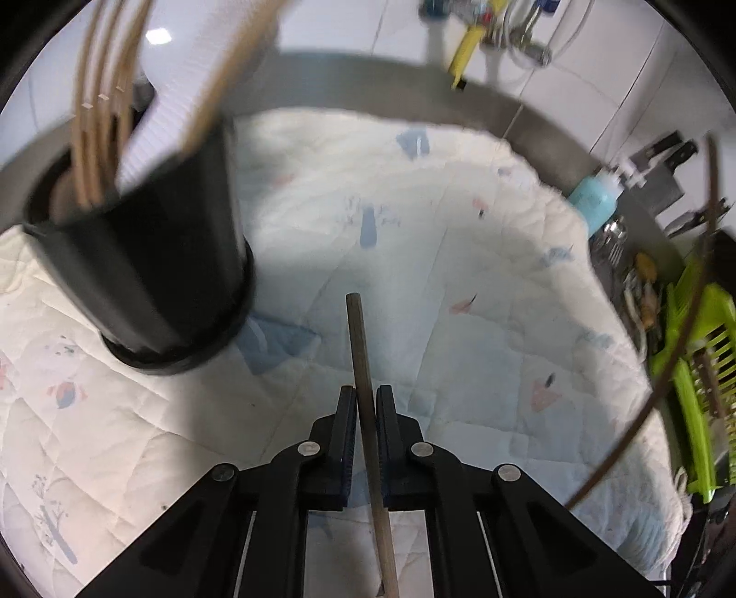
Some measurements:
Prompt: Which is more close to camera, the brown chopstick located at 364,382 or the quilted cloth located at 460,258? Tell me briefly.
Response: Closer: the brown chopstick

Prompt: Which is the far one, pixel 456,381 or the black holder located at 138,276? Answer in a sentence.
Response: It's pixel 456,381.

Prompt: Find the distance between pixel 133,298 and the camera. No need to be exact. Answer in a sentence.
Response: The camera is 0.08 m from pixel 133,298.

Prompt: How far off is the quilted cloth located at 460,258 from the black holder located at 138,276? No need to be exact. Tell me briefly.
Response: ~0.21 m

Prompt: If I'm looking through this camera, how far away is pixel 530,481? No need to be exact. Tell me briefly.
Response: Approximately 0.06 m.

Prompt: quick q: pixel 133,371 under 0.054 m from the cam? Reply YES or NO.
Response: NO.

Prompt: Roughly how far is the brown chopstick located at 364,382 from pixel 133,371 in the actual scene? No need to be exact. Answer in a sentence.
Response: My estimate is 0.13 m.

